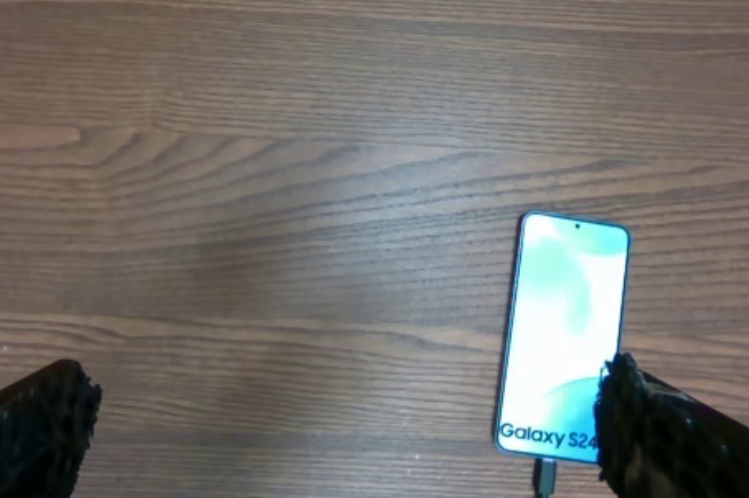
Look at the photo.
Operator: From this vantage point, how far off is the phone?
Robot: Approximately 36.0 cm.
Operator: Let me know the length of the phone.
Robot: Approximately 15.6 cm.
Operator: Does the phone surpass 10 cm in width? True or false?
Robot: False.
